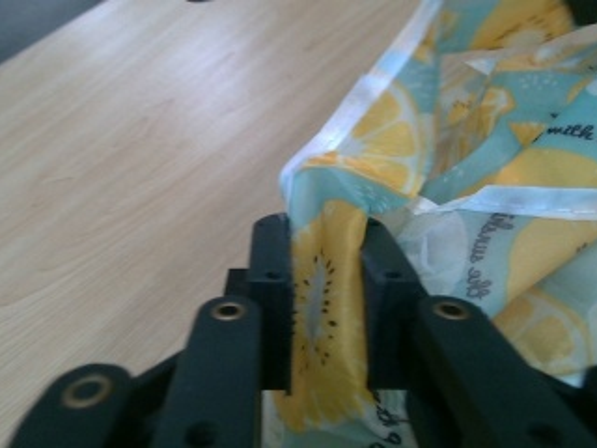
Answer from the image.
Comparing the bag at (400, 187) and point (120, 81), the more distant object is point (120, 81).
